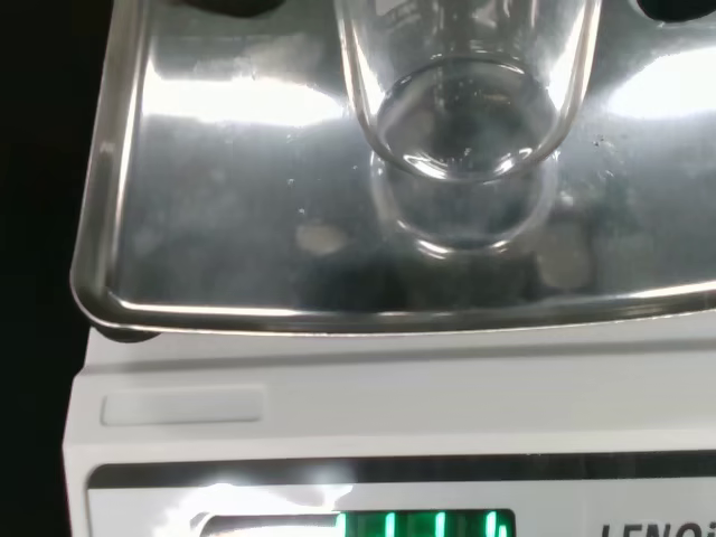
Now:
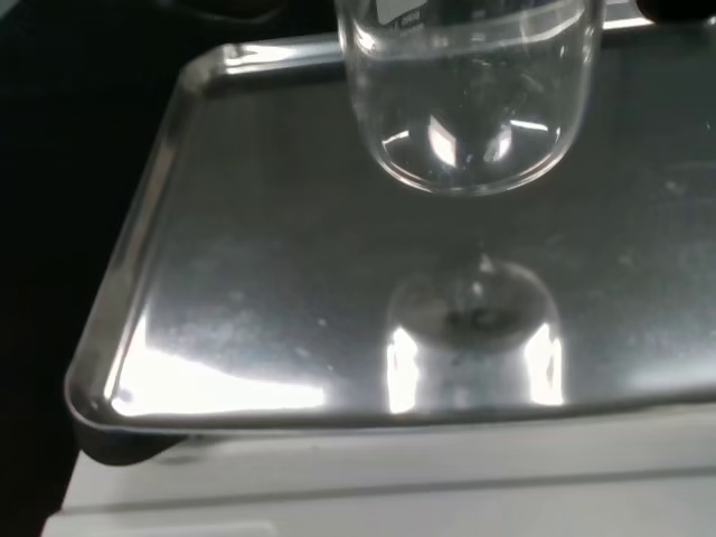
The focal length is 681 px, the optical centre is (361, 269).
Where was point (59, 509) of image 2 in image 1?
[83, 368]
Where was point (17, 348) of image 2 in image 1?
[17, 218]
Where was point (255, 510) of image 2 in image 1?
[248, 375]
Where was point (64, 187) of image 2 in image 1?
[30, 24]
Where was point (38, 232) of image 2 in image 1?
[13, 82]
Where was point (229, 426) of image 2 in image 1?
[220, 324]
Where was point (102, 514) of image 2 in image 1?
[119, 373]
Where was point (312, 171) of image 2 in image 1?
[289, 20]
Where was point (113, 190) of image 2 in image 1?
[82, 31]
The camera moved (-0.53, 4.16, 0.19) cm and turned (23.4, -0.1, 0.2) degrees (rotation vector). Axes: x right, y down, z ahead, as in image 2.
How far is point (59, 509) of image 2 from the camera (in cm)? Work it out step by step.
Match in image 1: (83, 368)
Lens distortion: small
Without the rotation = (83, 368) rotated by (-23.4, 0.1, -0.2) degrees = (40, 690)
Shift in y = 690 - 509 = 181 px
Pixels from centre = 690 - 269 = 421 px
Depth = (focal length × move down - pixels from centre × move ahead) / shift = (681 × 4.16 - 421 × 0.19) / 181 = (2832.96 - 79.99) / 181 = 2752.97 / 181 = 15.2 cm
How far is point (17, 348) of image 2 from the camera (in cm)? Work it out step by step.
Match in image 1: (17, 218)
Lens distortion: small
Without the rotation = (17, 218) rotated by (-23.4, 0.1, -0.2) degrees = (0, 506)
Shift in y = 506 - 348 = 158 px
Pixels from centre = 506 - 269 = 237 px
Depth = (focal length × move down - pixels from centre × move ahead) / shift = (681 × 4.16 - 237 × 0.19) / 158 = (2832.96 - 45.03) / 158 = 2787.93 / 158 = 17.6 cm
